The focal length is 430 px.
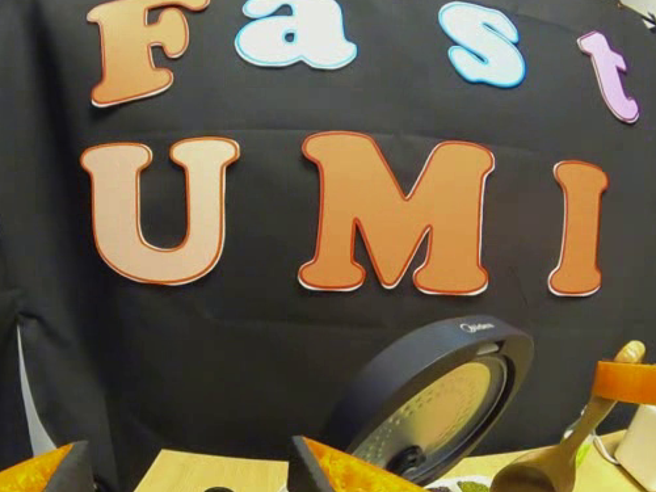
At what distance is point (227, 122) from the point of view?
29.64 inches

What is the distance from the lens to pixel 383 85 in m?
0.755

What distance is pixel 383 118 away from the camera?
2.488 ft

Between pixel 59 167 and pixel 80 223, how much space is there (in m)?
0.162

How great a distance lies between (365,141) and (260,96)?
21.8cm

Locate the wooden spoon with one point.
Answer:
(555, 461)

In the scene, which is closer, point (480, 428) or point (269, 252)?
point (480, 428)

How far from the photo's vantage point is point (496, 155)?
76.6 centimetres

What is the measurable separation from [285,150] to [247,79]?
179 mm

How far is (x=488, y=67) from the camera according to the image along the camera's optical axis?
757mm

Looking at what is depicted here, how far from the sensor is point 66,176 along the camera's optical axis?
78.2cm

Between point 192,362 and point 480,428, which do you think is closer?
point 480,428

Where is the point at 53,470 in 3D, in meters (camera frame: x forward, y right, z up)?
(0.093, -0.080, -0.082)

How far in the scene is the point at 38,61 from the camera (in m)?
0.741

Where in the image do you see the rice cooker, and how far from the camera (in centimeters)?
(433, 404), 37.7 centimeters

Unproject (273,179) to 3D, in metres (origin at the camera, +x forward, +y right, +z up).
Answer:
(0.762, -0.096, 0.140)

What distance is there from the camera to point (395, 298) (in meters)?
0.783

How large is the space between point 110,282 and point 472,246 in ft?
2.451

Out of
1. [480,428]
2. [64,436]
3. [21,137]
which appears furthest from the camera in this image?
[64,436]
